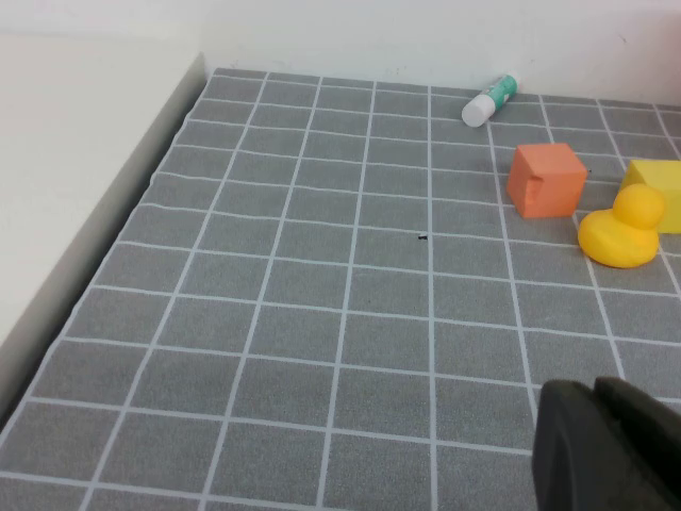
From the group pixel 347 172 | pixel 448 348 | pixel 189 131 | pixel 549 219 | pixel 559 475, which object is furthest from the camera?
pixel 189 131

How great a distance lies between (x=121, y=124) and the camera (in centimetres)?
49.9

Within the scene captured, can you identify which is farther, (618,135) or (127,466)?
(618,135)

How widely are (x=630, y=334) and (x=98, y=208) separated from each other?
13.16 inches

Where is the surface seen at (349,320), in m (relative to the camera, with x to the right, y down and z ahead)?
(0.007, 0.032, 0.364)

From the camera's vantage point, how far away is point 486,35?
557mm

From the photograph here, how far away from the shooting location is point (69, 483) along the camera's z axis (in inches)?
11.27

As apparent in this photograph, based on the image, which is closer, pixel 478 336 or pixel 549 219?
pixel 478 336

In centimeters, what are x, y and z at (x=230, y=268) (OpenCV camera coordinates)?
(-6.6, 0.3, 39.6)

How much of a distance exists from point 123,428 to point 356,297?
14.6 centimetres

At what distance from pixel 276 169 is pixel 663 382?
29.2 cm

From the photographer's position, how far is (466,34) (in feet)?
1.832

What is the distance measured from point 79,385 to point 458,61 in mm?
420

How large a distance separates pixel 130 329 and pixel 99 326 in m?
0.018

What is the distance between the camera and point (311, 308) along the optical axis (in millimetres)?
371

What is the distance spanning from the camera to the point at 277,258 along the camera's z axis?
1.326 ft

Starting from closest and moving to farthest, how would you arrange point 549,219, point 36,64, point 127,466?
point 127,466 → point 549,219 → point 36,64

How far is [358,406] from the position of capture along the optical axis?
320mm

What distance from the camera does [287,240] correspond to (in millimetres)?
418

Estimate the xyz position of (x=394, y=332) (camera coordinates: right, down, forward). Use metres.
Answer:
(0.032, 0.038, 0.358)

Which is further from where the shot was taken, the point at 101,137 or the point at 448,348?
the point at 101,137

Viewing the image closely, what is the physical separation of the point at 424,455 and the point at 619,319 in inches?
5.94

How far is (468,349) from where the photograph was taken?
1.147 ft
